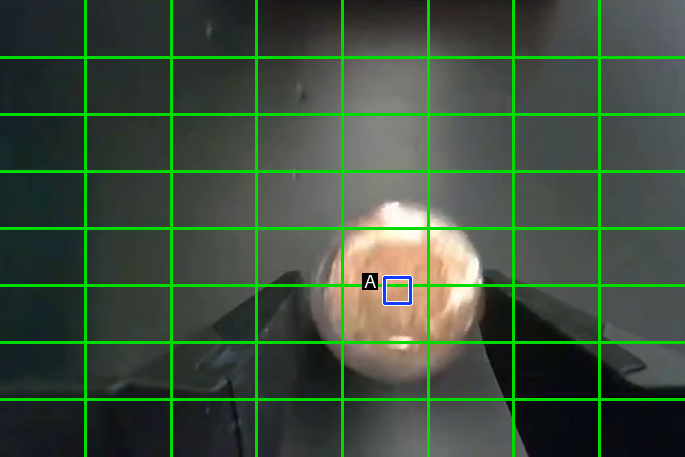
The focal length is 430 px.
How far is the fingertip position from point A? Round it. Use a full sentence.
From the end effector fingertips to point A it is 1 cm.
